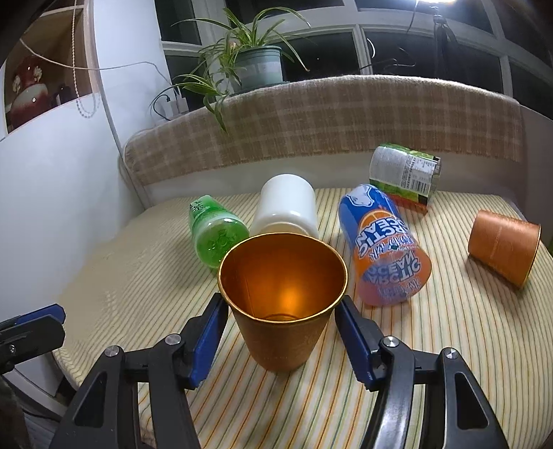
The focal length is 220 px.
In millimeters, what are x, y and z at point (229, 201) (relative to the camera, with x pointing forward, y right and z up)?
(430, -94, 45)

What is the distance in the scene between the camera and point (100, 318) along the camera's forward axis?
8.42 inches

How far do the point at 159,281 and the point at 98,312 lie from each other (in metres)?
0.122

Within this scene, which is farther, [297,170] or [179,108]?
[179,108]

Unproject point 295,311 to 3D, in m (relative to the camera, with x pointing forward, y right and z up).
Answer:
(0.156, 0.014, -0.065)

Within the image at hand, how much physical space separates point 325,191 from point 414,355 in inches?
13.32

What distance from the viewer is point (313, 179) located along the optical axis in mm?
408

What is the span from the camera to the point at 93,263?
0.354 metres

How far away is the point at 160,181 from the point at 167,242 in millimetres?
243

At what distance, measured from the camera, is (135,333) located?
0.628 ft

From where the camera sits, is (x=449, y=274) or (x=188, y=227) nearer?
(x=449, y=274)

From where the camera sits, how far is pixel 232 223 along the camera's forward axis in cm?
23.8

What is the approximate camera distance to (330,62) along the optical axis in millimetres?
859

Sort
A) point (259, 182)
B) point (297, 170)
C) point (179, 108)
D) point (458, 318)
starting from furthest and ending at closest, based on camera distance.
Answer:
1. point (179, 108)
2. point (259, 182)
3. point (297, 170)
4. point (458, 318)

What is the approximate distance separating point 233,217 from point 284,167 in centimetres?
20.6

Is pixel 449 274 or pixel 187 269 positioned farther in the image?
pixel 187 269

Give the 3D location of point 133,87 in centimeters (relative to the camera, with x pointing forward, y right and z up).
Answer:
(47.8, -44.4, 43.6)

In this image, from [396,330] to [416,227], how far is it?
0.510ft

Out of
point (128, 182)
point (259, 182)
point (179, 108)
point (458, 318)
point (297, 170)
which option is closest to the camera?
point (458, 318)

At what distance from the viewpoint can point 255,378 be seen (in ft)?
0.463

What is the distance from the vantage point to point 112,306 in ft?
0.767

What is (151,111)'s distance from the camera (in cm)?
56.9

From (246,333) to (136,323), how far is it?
7.36 inches
